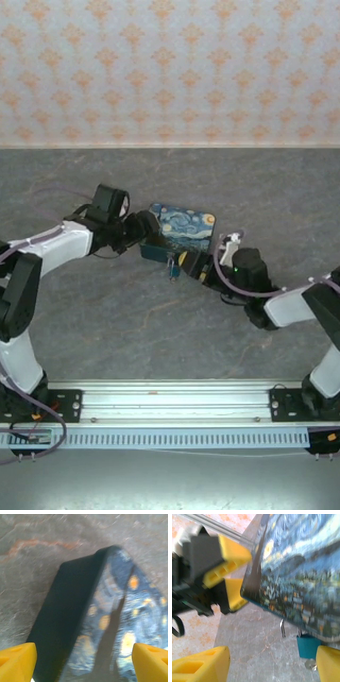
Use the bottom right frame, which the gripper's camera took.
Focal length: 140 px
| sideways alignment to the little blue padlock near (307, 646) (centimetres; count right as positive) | 3.4 |
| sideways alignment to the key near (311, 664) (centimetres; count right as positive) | 4.3 |
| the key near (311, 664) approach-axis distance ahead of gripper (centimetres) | 4.1 |
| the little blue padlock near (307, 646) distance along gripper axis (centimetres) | 3.6 |
